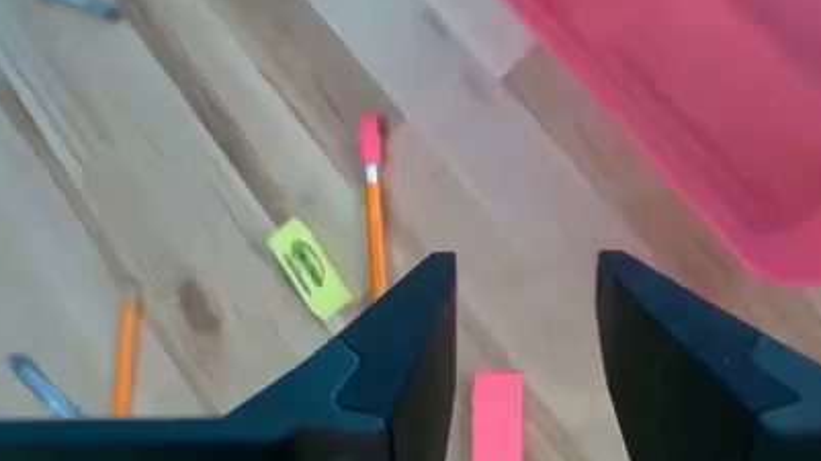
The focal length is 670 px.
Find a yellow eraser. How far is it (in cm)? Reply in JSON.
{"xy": [308, 265], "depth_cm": 32.6}
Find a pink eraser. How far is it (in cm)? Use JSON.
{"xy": [496, 431], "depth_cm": 29.1}
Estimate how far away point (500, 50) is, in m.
0.31
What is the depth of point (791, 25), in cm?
26.8
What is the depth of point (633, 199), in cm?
28.3
